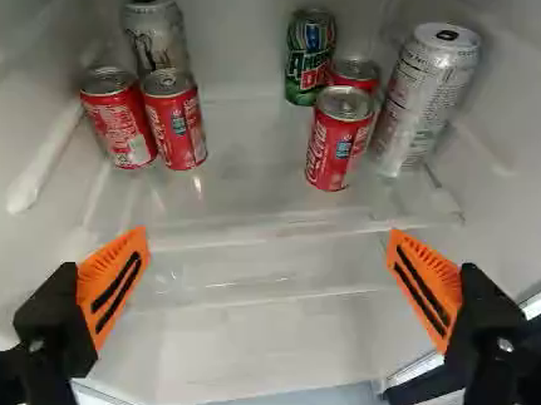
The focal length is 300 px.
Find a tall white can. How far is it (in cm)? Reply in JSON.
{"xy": [424, 98], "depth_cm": 27.3}
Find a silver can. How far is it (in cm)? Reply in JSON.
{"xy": [156, 34], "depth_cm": 31.2}
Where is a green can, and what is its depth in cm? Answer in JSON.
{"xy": [308, 60], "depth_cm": 39.4}
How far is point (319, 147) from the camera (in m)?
0.296
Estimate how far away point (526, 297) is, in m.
0.257
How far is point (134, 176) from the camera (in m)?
0.358
